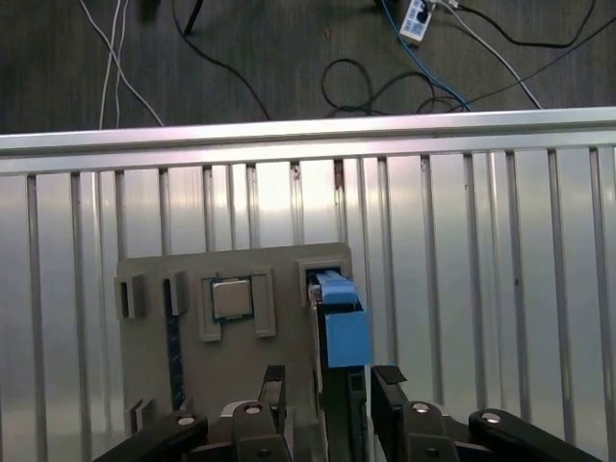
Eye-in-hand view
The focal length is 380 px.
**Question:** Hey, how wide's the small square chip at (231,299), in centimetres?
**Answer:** Approx. 3.2 cm.

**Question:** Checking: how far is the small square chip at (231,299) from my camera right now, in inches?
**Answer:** Approx. 12.8 in.

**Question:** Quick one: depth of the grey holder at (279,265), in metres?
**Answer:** Approx. 0.336 m.

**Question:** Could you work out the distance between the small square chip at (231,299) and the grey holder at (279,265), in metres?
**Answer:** Approx. 0.051 m.

